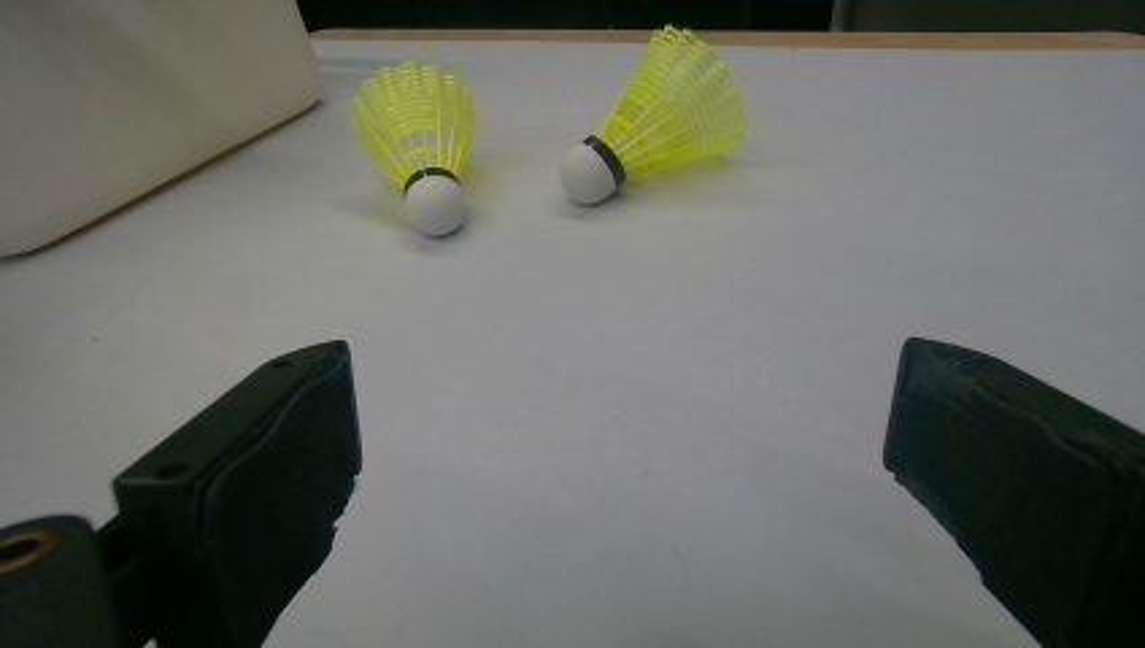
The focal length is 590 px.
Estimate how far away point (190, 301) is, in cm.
26.0
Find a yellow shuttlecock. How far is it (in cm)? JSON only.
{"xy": [411, 109], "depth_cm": 27.2}
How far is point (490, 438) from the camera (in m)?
0.18
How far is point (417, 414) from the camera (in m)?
0.19
